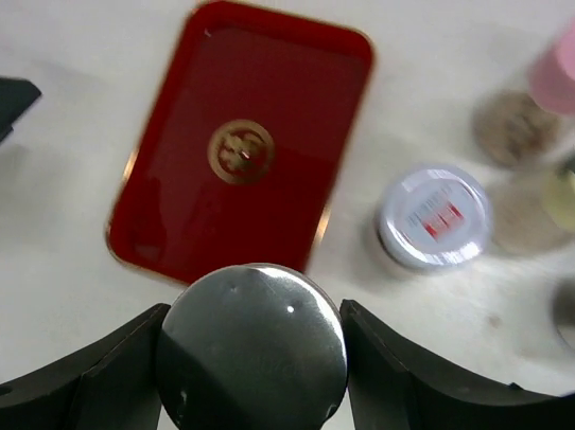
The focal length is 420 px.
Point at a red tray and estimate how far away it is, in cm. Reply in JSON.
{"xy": [231, 174], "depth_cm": 35.1}
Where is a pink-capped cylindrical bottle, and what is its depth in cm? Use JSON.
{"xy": [521, 122], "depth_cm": 31.0}
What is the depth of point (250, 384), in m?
0.110
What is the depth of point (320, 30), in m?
0.341
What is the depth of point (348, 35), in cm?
33.5
